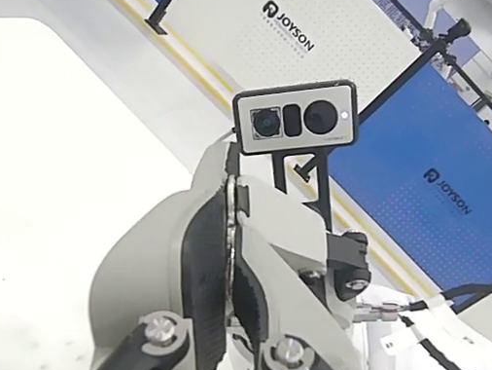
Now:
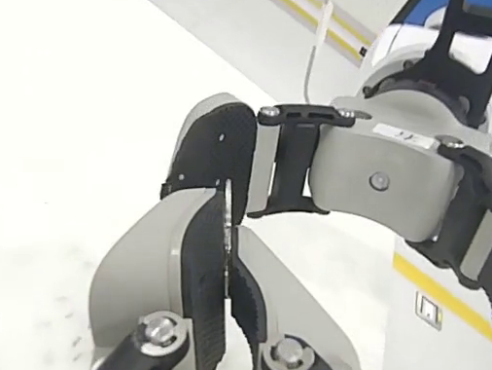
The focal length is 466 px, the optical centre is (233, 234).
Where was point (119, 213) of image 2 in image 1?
[73, 296]
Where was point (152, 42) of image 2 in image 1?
[121, 139]
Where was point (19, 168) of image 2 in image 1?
out of view
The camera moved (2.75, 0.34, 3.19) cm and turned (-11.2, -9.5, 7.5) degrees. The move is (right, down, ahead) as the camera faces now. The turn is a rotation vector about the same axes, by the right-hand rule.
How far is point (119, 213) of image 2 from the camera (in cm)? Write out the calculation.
Match in image 1: (73, 296)
Lens distortion: small
With the camera's turn undone = (73, 296) rotated by (11.2, 9.5, -7.5) degrees = (160, 218)
Disparity in x = 160 − 119 = 41 px
Pixels from centre = 160 − 233 = -73 px
Depth = (focal length × move right − pixels from centre × move ahead) / disparity = (466 × 2.75 − (-73) × 3.19) / 41 = (1281.5 − (-232.87)) / 41 = 1514.37 / 41 = 36.9 cm
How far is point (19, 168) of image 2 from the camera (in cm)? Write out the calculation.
Match in image 1: out of view, so can't triangulate
Estimated depth ≈ 34.5 cm
